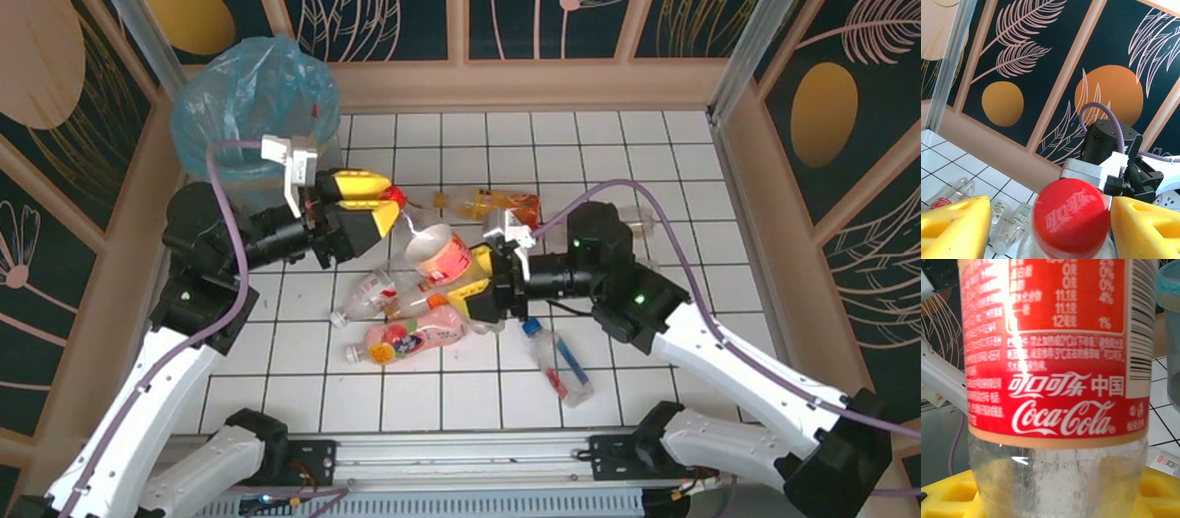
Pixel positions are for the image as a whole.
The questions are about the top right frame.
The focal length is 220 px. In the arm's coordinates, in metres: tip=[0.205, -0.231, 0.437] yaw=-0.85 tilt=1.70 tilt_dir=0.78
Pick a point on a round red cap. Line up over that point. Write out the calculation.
Round red cap: pixel (1070, 220)
Spot straight below the gripper: (1050, 206)
Offset right in the image ≈ 0.006 m
Offset up in the image ≈ -0.010 m
Image right, in the arm's axes = (cos(yaw), sin(yaw)) = (cos(-0.85), sin(-0.85)) = (0.660, -0.751)
Image up, in the arm's axes = (-sin(yaw), cos(yaw)) = (0.751, 0.660)
Move = offset right × image right + offset up × image up = 0.006 × (0.660, -0.751) + (-0.010) × (0.751, 0.660) = (-0.004, -0.011) m
Target = tip + move = (0.205, -0.231) + (-0.004, -0.011) = (0.201, -0.242) m
Distance to move = √((-0.004)² + (-0.011)²) = 0.012 m
Lined up before moving (within 0.02 m)? 0.012 < 0.02, so yes
